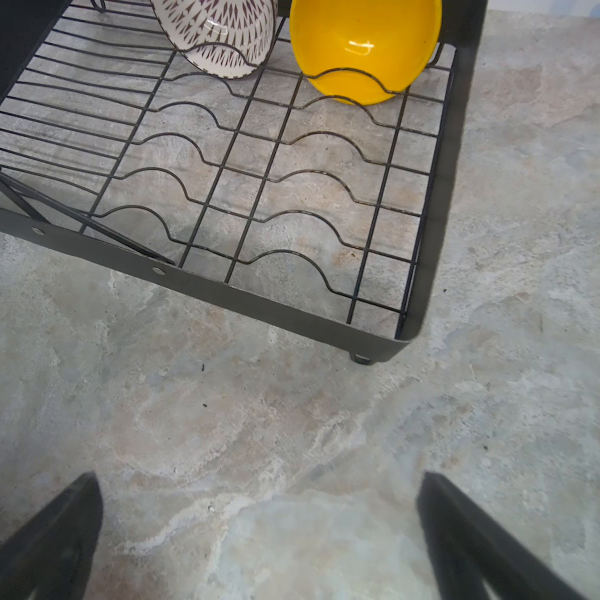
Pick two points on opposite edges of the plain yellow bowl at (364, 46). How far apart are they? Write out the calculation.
Physical span: about 10.9 cm
Edge pixels: (293, 53), (434, 53)
Apparent span = 434 - 293 = 141 px
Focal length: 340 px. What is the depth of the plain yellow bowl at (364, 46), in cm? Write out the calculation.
Depth = focal length * physical span / apparent span = 340 * 10.9 / 141 = 26.3 cm
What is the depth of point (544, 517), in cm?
20.1
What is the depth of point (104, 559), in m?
0.22
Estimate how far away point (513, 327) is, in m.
0.24
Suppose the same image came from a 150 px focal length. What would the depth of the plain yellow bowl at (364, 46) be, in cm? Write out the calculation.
Depth = focal length * physical span / apparent span = 150 * 10.9 / 141 = 11.6 cm
